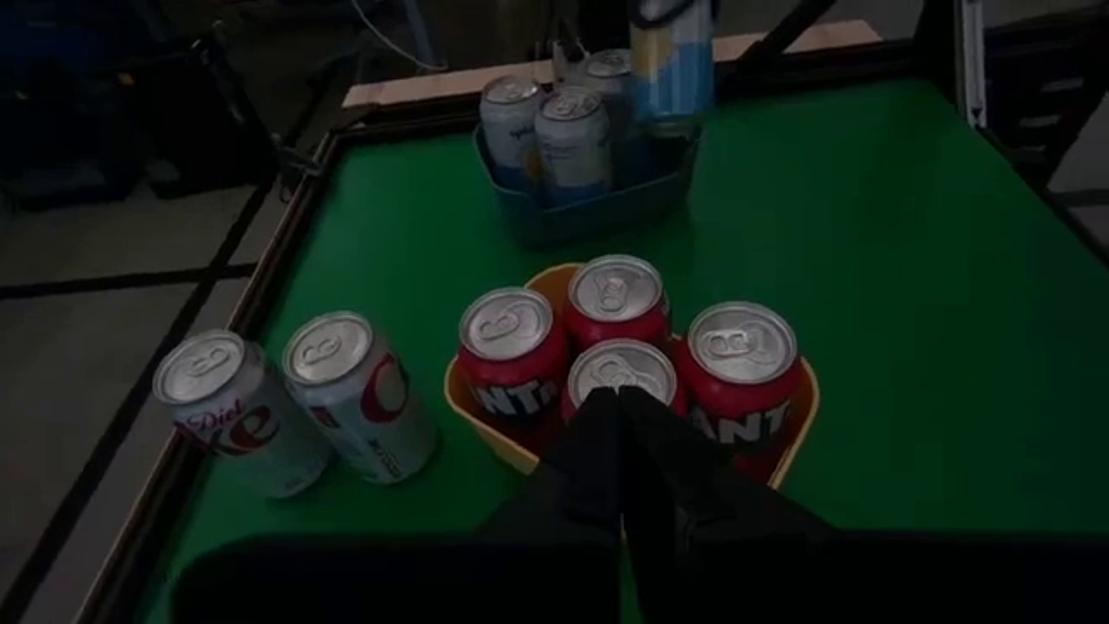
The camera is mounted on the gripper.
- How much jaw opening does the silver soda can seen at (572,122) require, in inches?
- around 2.4 in
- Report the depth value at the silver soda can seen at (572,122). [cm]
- around 47.0 cm
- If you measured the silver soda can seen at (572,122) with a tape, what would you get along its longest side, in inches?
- around 3.9 in
